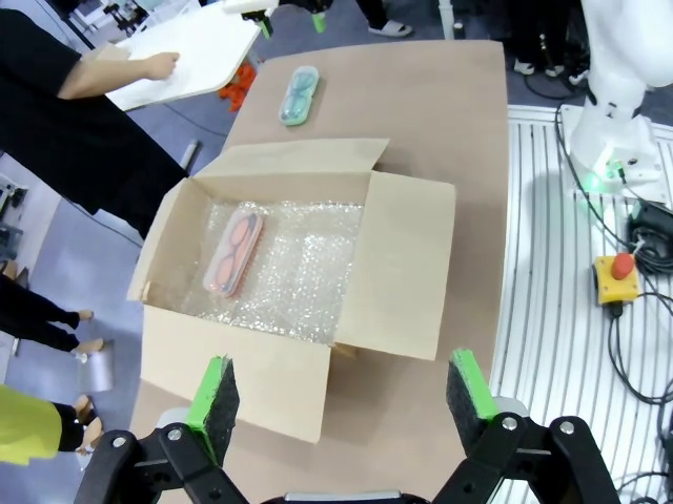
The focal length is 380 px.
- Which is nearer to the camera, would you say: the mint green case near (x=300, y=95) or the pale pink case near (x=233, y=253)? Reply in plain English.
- Between the mint green case near (x=300, y=95) and the pale pink case near (x=233, y=253), the one closer to the camera is the pale pink case.
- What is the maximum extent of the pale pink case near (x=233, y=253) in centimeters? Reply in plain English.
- A ruler laid along the pale pink case near (x=233, y=253) would read about 15.6 centimeters.
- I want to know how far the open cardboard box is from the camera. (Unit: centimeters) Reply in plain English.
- The scene depth at the open cardboard box is 47.1 centimeters.
